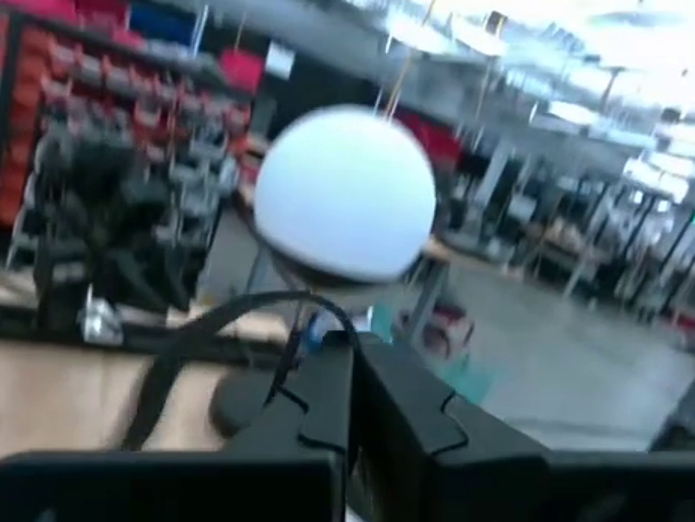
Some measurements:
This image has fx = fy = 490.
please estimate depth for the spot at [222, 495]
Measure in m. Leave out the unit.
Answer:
0.03
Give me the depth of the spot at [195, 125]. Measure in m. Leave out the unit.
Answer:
2.09
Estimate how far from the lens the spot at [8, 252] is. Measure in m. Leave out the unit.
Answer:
2.21
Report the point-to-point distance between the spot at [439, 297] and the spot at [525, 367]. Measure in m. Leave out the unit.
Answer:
0.91
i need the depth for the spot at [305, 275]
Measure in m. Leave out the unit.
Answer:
0.51
